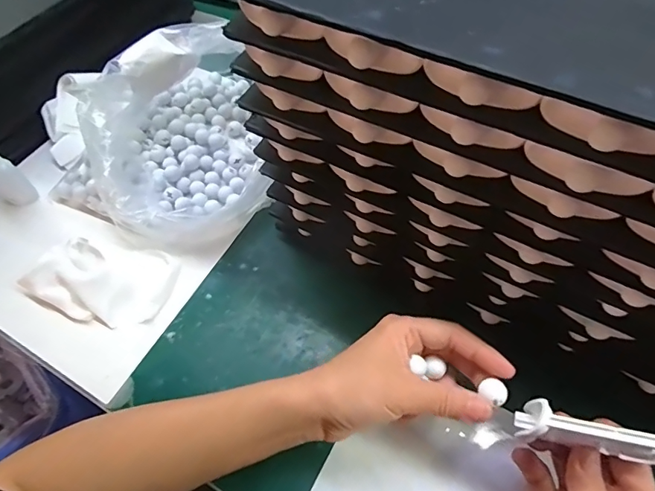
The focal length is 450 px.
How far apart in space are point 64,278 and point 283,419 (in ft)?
0.808

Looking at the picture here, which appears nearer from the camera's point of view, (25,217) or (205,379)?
(205,379)

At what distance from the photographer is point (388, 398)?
0.282 m

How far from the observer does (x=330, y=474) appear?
0.333 meters

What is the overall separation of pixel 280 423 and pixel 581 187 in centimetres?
21.8

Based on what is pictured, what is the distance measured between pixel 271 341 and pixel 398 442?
0.424 ft

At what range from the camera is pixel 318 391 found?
11.00 inches

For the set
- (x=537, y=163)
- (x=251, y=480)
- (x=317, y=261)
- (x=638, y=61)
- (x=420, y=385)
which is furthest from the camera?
(x=317, y=261)

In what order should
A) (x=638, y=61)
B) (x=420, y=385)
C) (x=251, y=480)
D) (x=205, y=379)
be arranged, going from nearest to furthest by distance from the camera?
(x=638, y=61), (x=420, y=385), (x=251, y=480), (x=205, y=379)

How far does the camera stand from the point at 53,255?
399 mm

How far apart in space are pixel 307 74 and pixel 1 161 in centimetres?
34.0

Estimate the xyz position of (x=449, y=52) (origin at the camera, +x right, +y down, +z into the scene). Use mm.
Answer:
(53, -85, 202)

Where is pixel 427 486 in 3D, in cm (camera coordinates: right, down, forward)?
(7.1, 17.2, 32.4)

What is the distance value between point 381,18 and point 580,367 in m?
0.310

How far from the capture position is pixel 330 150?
32.0 cm

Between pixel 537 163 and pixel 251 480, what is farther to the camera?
pixel 251 480

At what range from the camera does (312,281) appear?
0.419 meters

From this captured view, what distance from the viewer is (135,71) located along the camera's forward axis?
16.70 inches

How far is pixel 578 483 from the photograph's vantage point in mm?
267

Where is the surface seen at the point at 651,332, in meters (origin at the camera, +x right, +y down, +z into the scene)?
(0.207, 0.056, 0.299)

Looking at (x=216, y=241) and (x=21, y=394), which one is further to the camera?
(x=21, y=394)

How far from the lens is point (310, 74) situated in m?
0.278

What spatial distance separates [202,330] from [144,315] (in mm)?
56
